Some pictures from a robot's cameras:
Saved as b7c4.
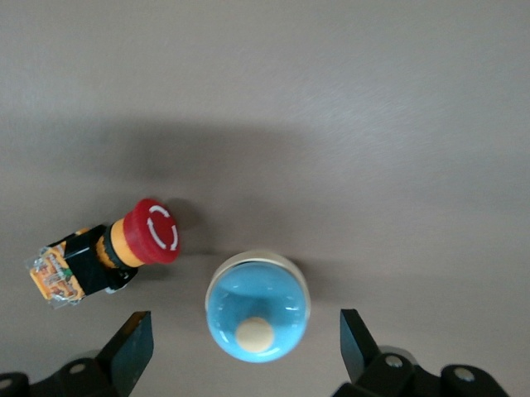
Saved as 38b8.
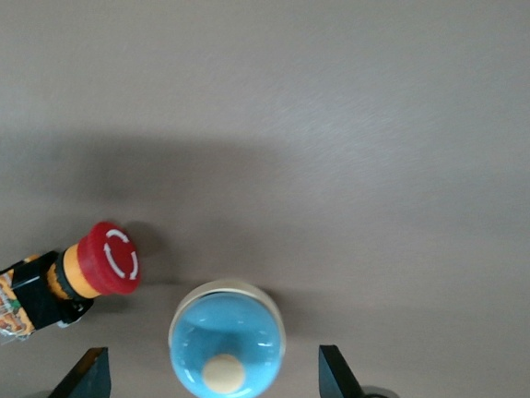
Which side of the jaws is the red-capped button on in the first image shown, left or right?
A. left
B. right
A. left
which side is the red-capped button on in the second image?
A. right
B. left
B. left
